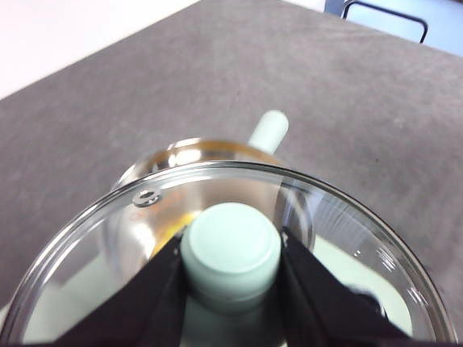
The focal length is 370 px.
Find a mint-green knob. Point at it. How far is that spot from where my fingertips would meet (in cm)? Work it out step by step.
Where the fingertips would meet: at (235, 241), depth ~ 12.3 cm
Mint-green knob: at (231, 244), depth ~ 10.7 cm
Ahead = object depth - fingertip depth = 10.7 - 12.3 = -1.6 cm
Right of the fingertips ~ -0.1 cm
Down from the fingertips ~ -0.3 cm
Total distance = sqrt(ahead**2 + right**2 + down**2) = sqrt((-1.6)**2 + (-0.1)**2 + (-0.3)**2) = 1.6 cm
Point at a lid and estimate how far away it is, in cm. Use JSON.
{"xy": [102, 248], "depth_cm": 16.0}
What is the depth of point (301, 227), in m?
0.18
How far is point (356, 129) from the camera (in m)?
0.56
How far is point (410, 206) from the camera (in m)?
0.46
